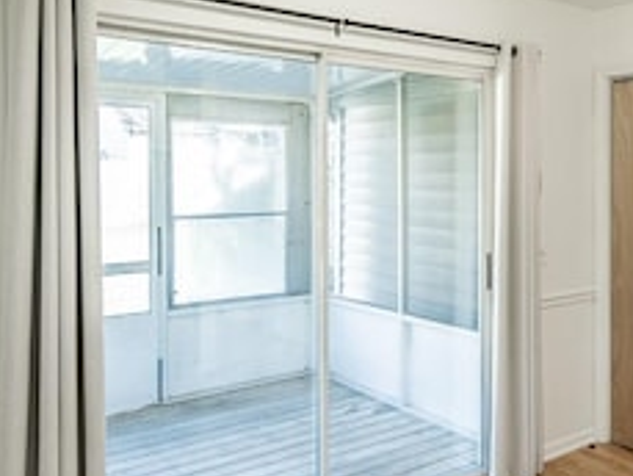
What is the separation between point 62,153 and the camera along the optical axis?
250 cm

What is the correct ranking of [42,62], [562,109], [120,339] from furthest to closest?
1. [562,109]
2. [120,339]
3. [42,62]

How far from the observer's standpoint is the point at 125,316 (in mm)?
3138

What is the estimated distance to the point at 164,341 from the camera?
127 inches

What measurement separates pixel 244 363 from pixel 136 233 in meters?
0.75

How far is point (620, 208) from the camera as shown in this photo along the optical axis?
3.78 m

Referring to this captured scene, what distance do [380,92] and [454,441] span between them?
1.91 meters

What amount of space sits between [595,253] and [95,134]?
270cm

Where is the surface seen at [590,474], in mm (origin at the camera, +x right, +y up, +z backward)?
(1423, -1224, -3606)

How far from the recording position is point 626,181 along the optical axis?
3.73 metres

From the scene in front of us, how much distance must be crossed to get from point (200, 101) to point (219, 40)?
31cm

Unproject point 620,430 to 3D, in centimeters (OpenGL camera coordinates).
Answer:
(173, -110, -390)

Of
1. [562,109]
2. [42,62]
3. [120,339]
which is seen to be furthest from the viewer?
[562,109]

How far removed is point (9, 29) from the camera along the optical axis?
8.20ft

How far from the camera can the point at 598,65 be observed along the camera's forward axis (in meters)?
3.83

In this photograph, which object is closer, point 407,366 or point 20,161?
point 20,161

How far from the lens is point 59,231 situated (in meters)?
2.51

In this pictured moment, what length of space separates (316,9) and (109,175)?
3.36ft

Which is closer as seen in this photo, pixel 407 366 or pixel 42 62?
pixel 42 62

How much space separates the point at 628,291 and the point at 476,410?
1058 mm

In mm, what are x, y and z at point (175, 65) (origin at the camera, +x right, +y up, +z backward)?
(-506, 684, -2991)

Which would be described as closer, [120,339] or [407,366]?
[120,339]

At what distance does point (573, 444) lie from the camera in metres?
3.94
